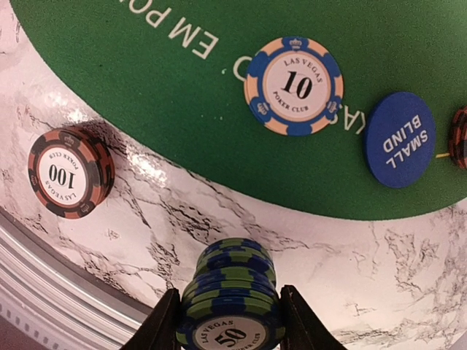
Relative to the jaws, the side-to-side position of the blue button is 83 mm to the right.
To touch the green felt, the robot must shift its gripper 22 mm to the left, 72 mm up and 39 mm forward.
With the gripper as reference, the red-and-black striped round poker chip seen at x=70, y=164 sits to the left.
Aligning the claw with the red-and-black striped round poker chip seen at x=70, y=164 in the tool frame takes 65 mm to the left and 52 mm up.
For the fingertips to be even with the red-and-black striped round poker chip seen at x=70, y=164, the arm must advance 20 mm.
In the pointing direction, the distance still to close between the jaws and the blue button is 37 mm.
